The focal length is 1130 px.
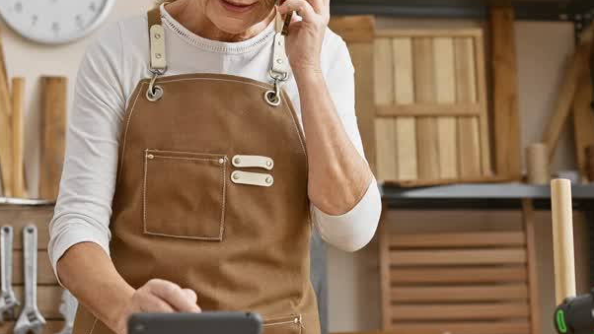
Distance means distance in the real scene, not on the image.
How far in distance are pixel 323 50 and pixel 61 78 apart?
1864mm

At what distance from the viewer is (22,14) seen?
3.40 metres

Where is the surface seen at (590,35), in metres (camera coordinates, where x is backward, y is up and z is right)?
(-3.66, 0.42, 0.93)

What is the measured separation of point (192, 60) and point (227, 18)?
0.10m

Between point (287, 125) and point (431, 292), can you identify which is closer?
point (287, 125)

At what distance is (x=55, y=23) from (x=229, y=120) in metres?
1.94

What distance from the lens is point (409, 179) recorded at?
326cm

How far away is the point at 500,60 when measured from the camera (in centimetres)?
364

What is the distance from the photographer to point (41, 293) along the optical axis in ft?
9.53

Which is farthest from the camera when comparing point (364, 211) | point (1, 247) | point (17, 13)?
point (17, 13)

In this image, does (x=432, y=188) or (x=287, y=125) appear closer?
(x=287, y=125)

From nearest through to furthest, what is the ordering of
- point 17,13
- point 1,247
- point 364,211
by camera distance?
point 364,211
point 1,247
point 17,13

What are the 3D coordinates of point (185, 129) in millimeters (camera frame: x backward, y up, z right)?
(-1615, 54, -159)

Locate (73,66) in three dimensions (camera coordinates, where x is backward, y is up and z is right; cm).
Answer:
(-343, 31, -69)

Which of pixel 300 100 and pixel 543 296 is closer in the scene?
pixel 300 100

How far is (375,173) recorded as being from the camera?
10.5 ft

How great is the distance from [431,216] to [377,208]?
207 centimetres

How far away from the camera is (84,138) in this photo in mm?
1590

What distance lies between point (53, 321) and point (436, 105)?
1274mm

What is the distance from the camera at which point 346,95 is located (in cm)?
167

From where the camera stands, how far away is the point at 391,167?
3.28 meters

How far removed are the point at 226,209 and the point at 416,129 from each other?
1.82 m

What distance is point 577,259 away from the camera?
3.69 metres
